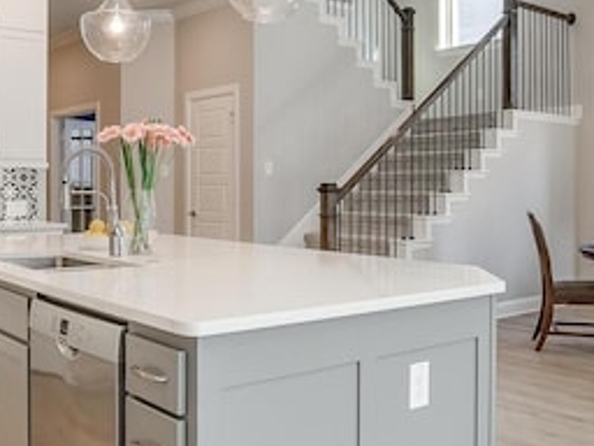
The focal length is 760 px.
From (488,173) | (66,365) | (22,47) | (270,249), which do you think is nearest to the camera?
(66,365)

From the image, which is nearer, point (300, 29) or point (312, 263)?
point (312, 263)

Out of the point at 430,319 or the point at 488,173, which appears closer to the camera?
the point at 430,319

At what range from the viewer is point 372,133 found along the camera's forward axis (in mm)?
8065

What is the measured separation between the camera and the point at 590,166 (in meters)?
7.62

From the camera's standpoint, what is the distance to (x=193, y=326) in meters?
1.59

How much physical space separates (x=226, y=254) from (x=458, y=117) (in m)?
4.94

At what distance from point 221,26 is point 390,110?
219 centimetres

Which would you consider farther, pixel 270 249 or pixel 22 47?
pixel 22 47

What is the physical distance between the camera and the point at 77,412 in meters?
2.04

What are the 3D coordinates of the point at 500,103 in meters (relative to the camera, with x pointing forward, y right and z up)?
(7.46, 1.93, 1.16)

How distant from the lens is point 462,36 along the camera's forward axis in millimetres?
9238

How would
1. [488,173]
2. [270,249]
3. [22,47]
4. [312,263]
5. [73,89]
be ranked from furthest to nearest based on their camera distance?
[73,89], [488,173], [22,47], [270,249], [312,263]

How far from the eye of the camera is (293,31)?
23.3ft

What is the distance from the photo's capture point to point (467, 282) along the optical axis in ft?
7.44

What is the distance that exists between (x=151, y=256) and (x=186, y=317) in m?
1.44

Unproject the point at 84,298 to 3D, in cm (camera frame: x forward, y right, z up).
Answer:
(196, -56, -20)

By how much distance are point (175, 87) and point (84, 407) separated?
6010 millimetres

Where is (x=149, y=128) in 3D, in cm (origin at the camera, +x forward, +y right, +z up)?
(294, -59, 37)

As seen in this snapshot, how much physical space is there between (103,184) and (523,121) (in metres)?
5.11

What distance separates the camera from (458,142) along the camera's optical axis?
7279mm

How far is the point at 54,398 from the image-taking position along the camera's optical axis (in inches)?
84.8

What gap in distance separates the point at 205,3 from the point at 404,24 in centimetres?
232
